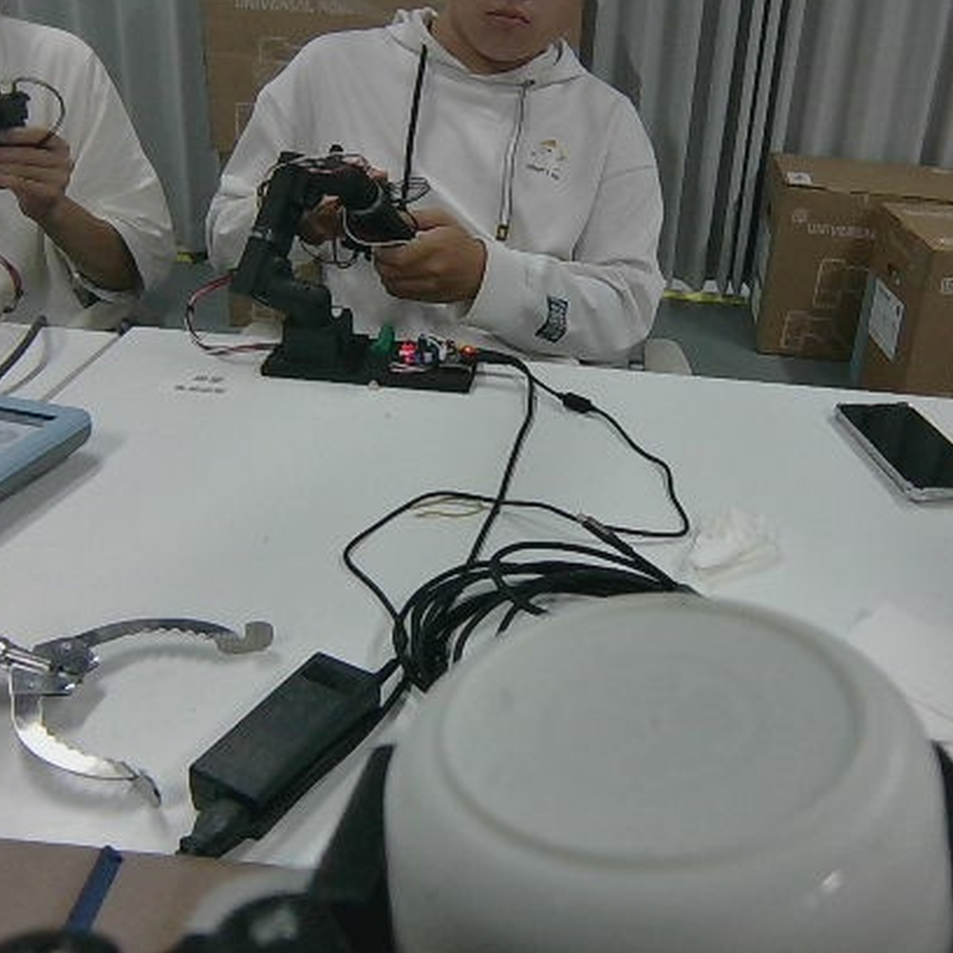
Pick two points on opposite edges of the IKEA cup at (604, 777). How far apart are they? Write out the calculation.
Physical size ≈ 6.0 cm
Opposite edges: (388, 777), (940, 777)
Size in pixels = 940 - 388 = 552 px
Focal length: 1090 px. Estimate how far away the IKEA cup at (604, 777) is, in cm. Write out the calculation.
Distance from the camera = focal length · physical size / size in pixels = 1090 · 6.0 / 552 = 11.8 cm
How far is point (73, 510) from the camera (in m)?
0.795
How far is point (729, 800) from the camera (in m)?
0.107
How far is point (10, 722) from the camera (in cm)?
60.4
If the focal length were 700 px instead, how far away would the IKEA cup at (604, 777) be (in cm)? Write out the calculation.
Distance from the camera = focal length · physical size / size in pixels = 700 · 6.0 / 552 = 7.6 cm
